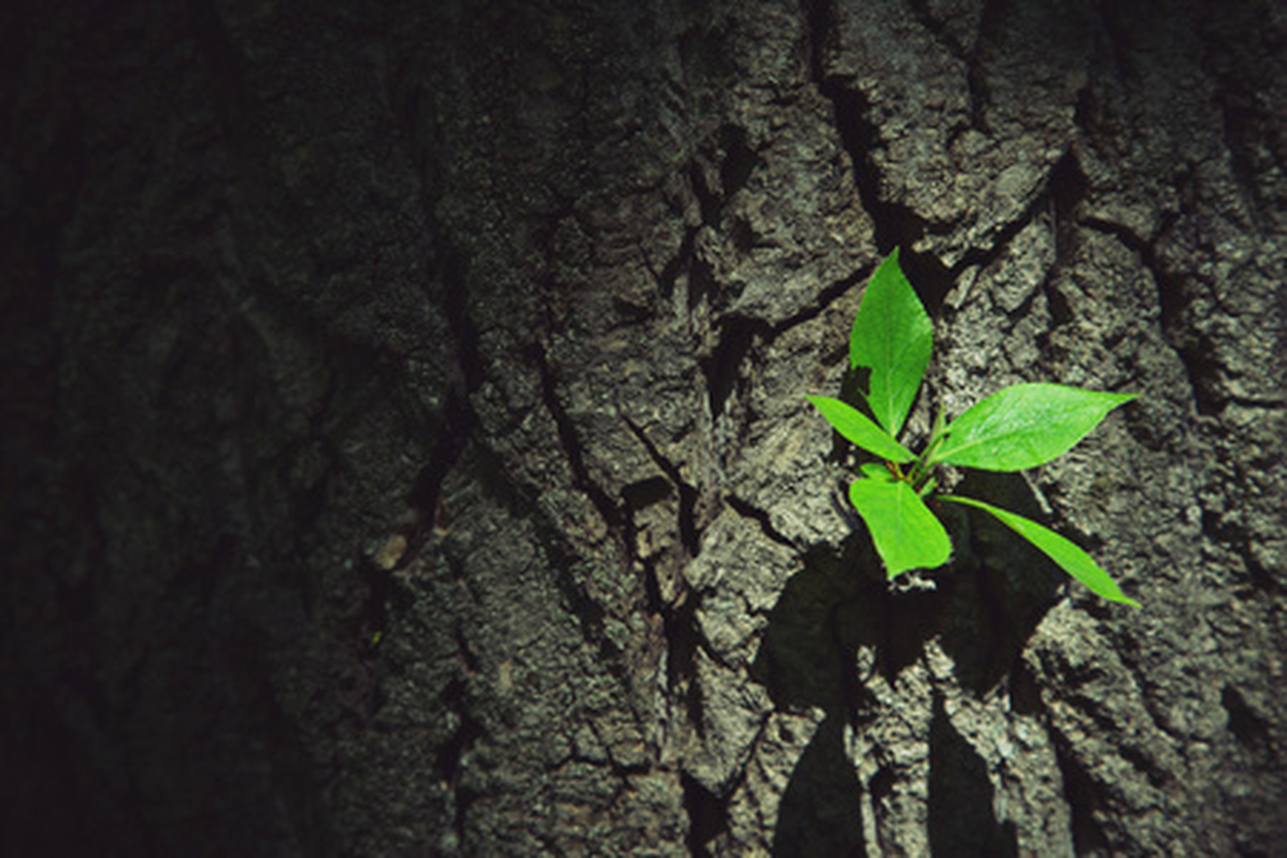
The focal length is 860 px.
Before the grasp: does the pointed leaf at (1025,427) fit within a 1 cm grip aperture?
no
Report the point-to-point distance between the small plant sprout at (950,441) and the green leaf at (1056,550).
3.7 cm
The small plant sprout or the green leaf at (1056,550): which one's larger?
the small plant sprout
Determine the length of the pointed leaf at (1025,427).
5.4 cm
